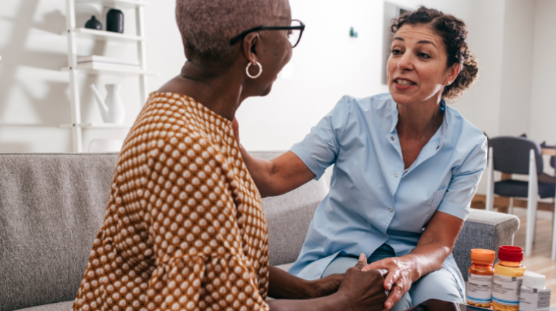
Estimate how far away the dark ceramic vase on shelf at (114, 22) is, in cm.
230.5
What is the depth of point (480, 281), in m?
0.955
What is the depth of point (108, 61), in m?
2.188
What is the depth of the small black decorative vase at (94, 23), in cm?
224.2
